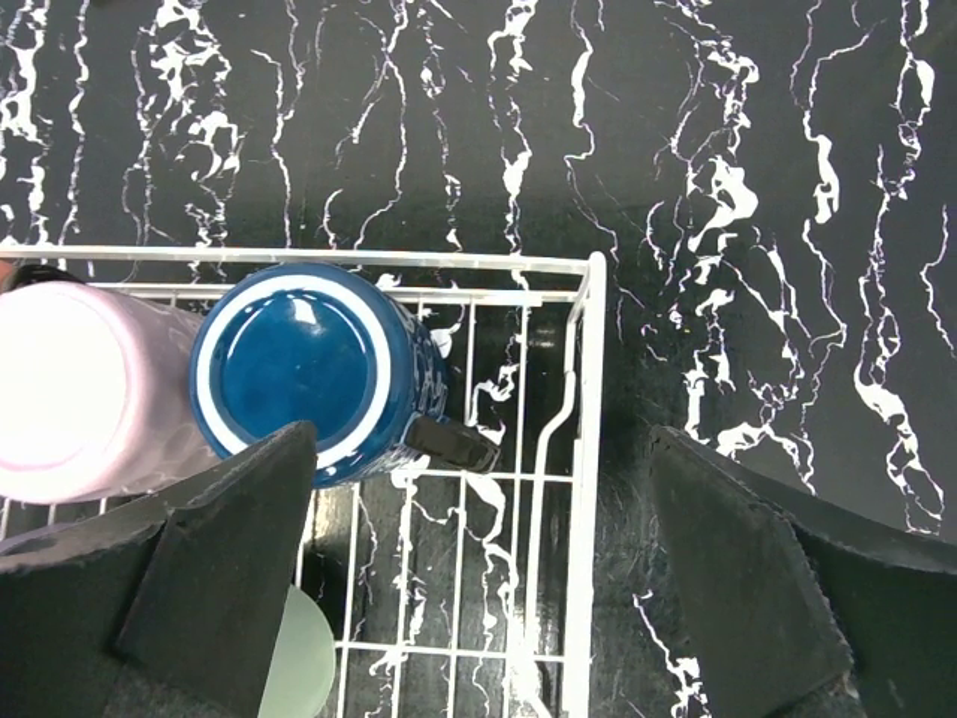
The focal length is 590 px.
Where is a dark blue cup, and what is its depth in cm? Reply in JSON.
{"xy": [304, 343], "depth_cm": 21.2}
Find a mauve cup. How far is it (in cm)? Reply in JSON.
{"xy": [97, 425], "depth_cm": 20.9}
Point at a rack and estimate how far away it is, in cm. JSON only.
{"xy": [540, 676], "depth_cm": 31.2}
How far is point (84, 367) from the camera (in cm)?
21.1
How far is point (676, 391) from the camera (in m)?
0.325
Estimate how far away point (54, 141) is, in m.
0.366
